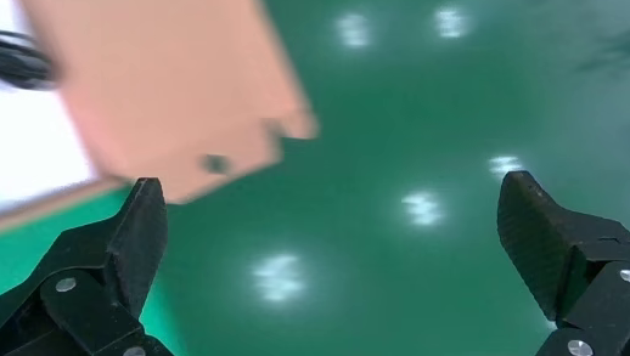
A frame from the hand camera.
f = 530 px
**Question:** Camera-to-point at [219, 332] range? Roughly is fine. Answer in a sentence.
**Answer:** That's 539 millimeters.

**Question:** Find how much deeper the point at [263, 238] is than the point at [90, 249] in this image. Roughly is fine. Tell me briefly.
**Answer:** 487 millimeters.

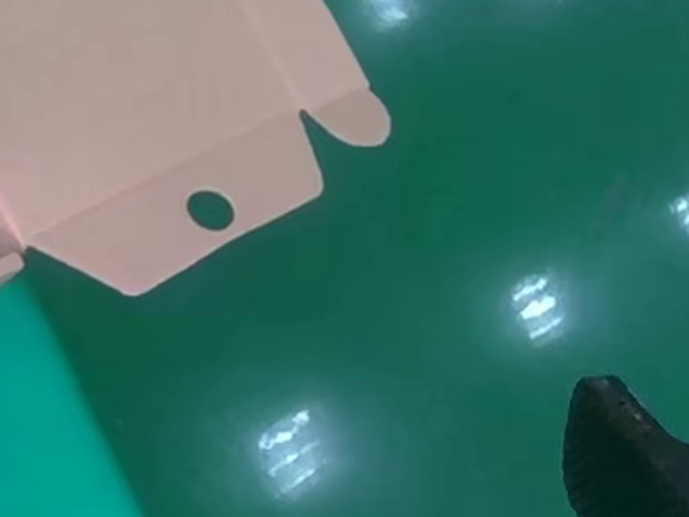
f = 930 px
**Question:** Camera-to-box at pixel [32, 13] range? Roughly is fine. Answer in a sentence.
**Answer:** That's 441 millimeters.

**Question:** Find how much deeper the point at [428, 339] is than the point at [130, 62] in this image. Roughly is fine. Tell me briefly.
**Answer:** 129 millimeters.

